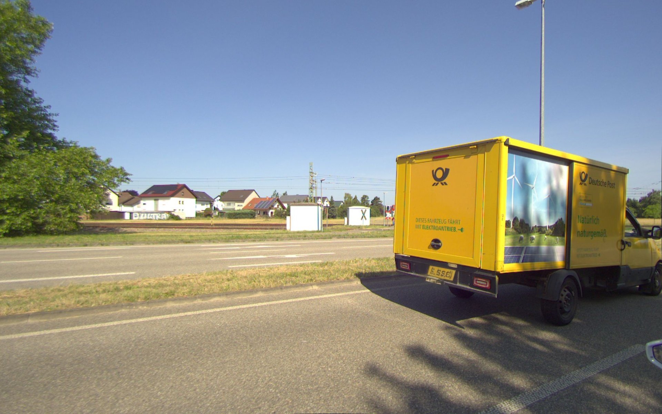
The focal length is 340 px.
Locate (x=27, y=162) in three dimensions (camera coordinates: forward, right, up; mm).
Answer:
(22123, -19920, 2932)

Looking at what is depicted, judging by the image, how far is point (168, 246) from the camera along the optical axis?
1534 centimetres

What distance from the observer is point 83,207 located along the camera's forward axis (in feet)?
81.8

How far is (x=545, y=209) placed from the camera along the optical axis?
432cm

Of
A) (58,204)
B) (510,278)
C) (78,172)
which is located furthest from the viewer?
(78,172)

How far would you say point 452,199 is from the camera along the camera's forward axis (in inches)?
136

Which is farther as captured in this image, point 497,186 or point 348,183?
point 348,183

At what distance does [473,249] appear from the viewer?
3648mm

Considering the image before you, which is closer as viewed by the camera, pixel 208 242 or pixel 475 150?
pixel 475 150

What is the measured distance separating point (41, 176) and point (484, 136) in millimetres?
26256

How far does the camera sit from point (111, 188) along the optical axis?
29.1 metres

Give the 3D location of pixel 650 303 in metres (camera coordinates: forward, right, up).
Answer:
(5.64, 5.25, -1.50)

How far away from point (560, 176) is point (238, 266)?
806 centimetres

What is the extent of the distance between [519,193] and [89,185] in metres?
33.1

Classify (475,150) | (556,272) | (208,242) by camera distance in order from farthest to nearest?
(208,242) → (556,272) → (475,150)

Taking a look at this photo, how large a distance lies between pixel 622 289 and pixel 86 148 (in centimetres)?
3262

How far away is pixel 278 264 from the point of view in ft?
30.7

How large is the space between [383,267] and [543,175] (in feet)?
7.89

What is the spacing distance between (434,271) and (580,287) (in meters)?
3.35

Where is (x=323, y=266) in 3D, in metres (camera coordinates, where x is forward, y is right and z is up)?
(9.16, -0.27, -1.47)

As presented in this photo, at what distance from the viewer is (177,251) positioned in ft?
43.0

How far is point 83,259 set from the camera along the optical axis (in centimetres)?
1071

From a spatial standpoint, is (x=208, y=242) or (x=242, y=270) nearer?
(x=242, y=270)
